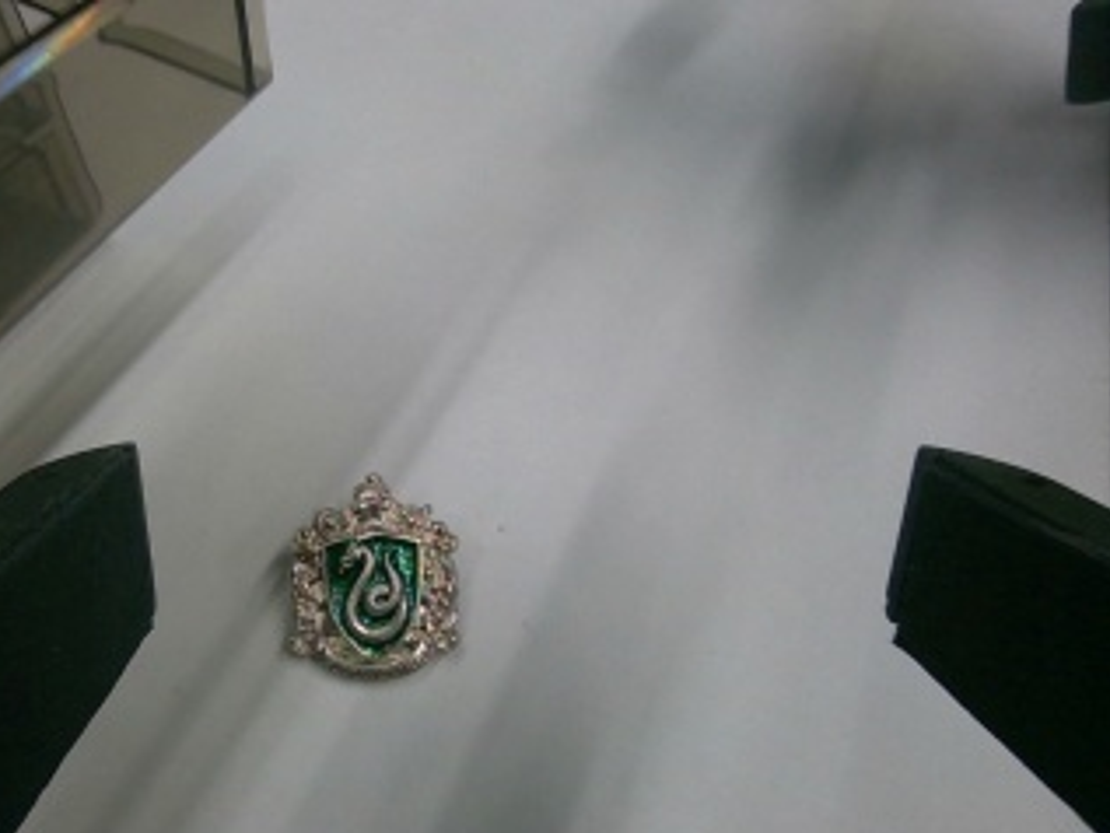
<question>check: width of the silver crest badge at (x=372, y=568) < 1.4 cm? Yes or no?</question>
<answer>no</answer>
